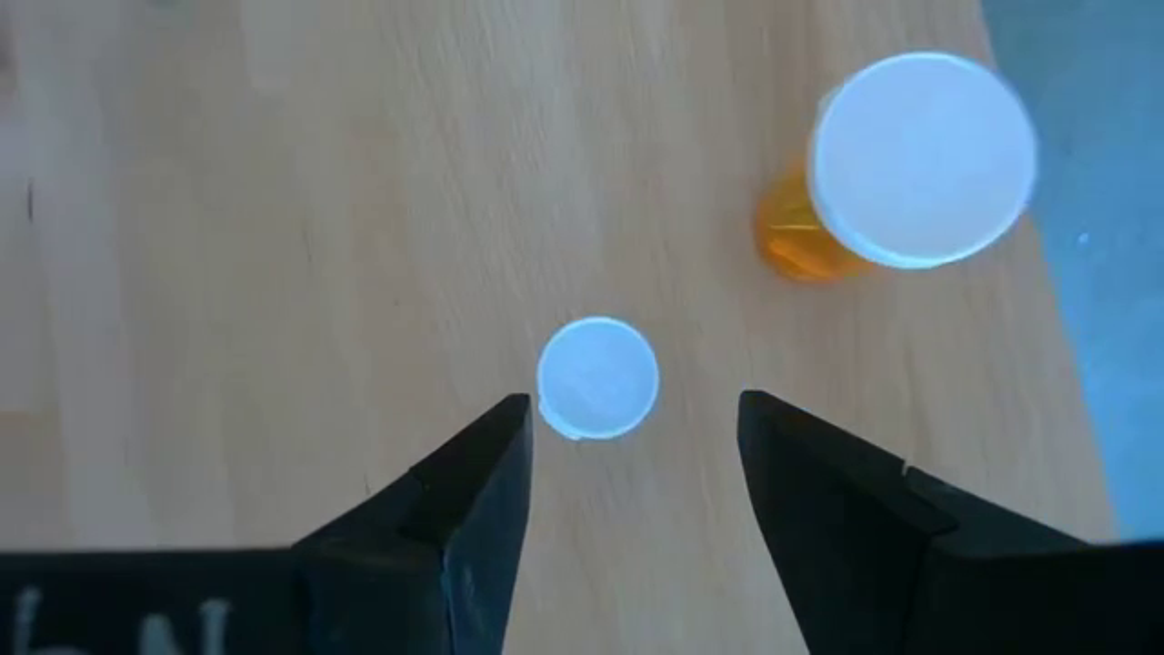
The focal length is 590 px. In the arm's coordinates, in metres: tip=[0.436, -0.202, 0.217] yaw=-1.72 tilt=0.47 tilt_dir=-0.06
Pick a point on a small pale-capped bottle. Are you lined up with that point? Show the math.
Small pale-capped bottle: at (597, 379)
Spot straight below the gripper: (630, 420)
Error right in the picture: about -0.007 m
Error up in the picture: about 0.008 m
Picture right, in the arm's axes = (cos(yaw), sin(yaw)) = (cos(-1.72), sin(-1.72)) = (-0.149, -0.989)
Picture up, in the arm's axes = (-sin(yaw), cos(yaw)) = (0.989, -0.149)
Move = error right * picture right + error up * picture up = -0.007 * (-0.149, -0.989) + 0.008 * (0.989, -0.149) = (0.009, 0.006) m
Goal = tip + move = (0.436, -0.202) + (0.009, 0.006) = (0.445, -0.196) m
Distance to move = sqrt(0.009^2 + 0.006^2) = 0.011 m
Lined up (within 0.02 m)? 0.011 < 0.02, so yes
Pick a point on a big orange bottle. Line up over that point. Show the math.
Big orange bottle: at (919, 168)
Spot straight below the gripper: (630, 420)
Error right in the picture: about 0.057 m
Error up in the picture: about 0.049 m
Picture right, in the arm's axes = (cos(yaw), sin(yaw)) = (cos(-1.72), sin(-1.72)) = (-0.149, -0.989)
Picture up, in the arm's axes = (-sin(yaw), cos(yaw)) = (0.989, -0.149)
Move = error right * picture right + error up * picture up = 0.057 * (-0.149, -0.989) + 0.049 * (0.989, -0.149) = (0.040, -0.064) m
Goal = tip + move = (0.436, -0.202) + (0.040, -0.064) = (0.476, -0.266) m
Distance to move = sqrt(0.040^2 + (-0.064)^2) = 0.075 m
Already lined up (within 0.02 m)? 0.075 >= 0.02, so no
